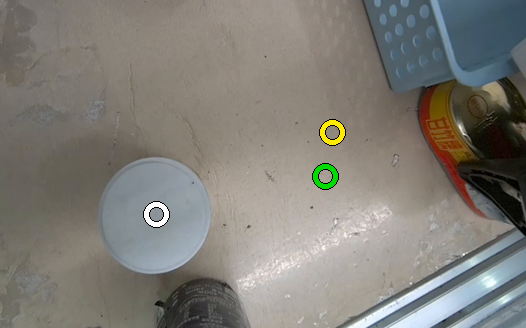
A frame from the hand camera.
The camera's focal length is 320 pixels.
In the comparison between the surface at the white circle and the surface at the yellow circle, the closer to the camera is the surface at the white circle.
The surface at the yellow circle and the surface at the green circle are 3.8 centimeters apart.
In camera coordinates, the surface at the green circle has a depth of 28.3 centimeters.
